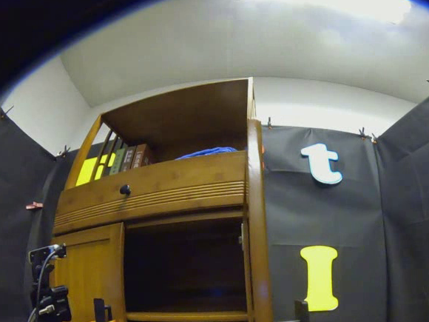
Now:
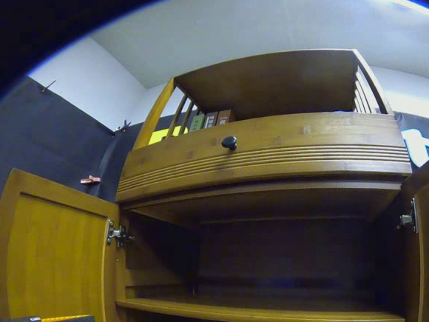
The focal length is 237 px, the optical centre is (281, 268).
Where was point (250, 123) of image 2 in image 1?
[141, 171]
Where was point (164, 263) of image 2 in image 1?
hidden
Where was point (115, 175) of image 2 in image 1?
[53, 205]
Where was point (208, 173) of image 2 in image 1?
[111, 214]
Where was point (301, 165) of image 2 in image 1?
[171, 205]
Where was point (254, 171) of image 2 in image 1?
[140, 211]
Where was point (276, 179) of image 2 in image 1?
[157, 217]
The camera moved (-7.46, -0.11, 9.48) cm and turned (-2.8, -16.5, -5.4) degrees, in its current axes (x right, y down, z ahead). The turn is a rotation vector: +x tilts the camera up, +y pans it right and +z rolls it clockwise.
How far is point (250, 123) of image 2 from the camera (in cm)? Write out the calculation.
Same point in image 1: (141, 171)
Lens distortion: too large to triangulate
Depth by eye ≈ 25.8 cm
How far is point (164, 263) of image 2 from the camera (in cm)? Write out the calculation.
Same point in image 1: hidden, so can't triangulate
Depth by eye ≈ 44.7 cm
